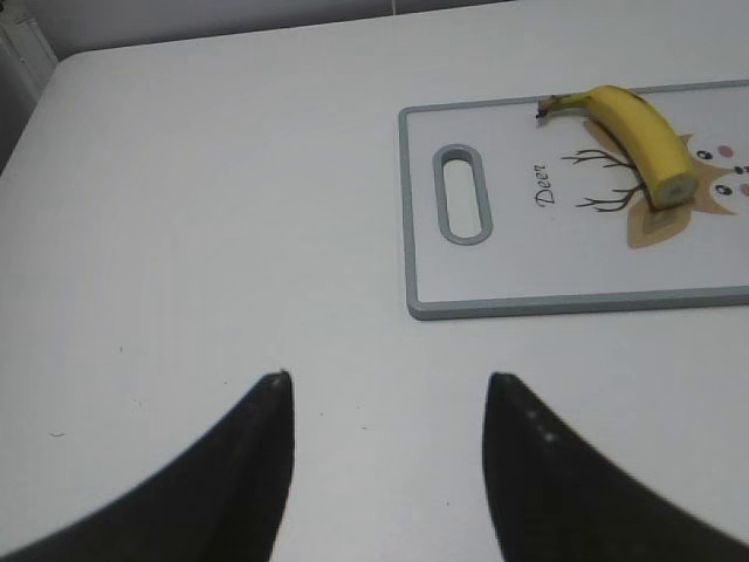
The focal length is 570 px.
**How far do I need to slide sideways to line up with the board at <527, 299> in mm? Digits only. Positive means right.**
98

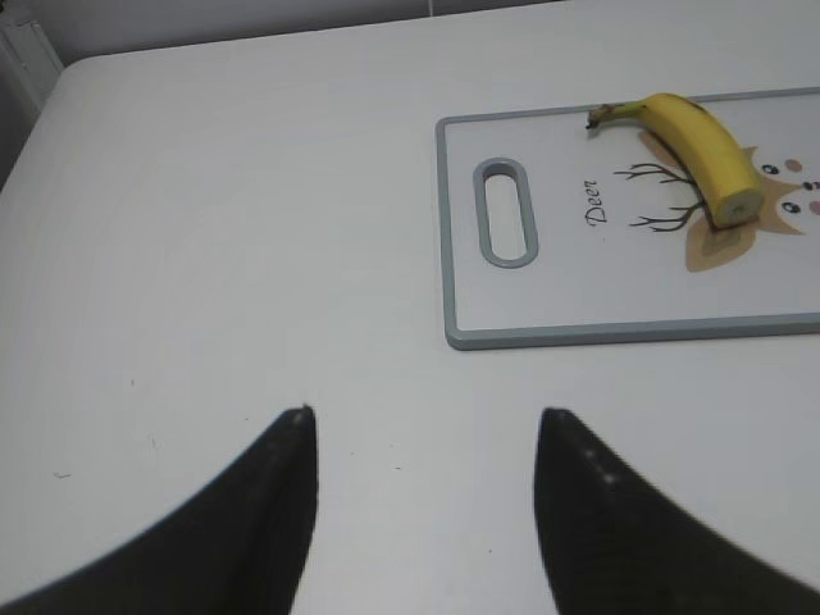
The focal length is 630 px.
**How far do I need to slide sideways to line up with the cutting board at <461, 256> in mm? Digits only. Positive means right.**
30

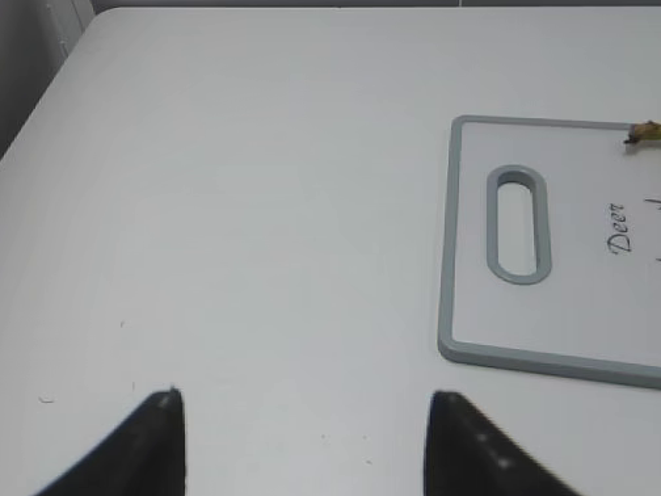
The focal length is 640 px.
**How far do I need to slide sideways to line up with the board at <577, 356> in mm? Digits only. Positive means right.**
162

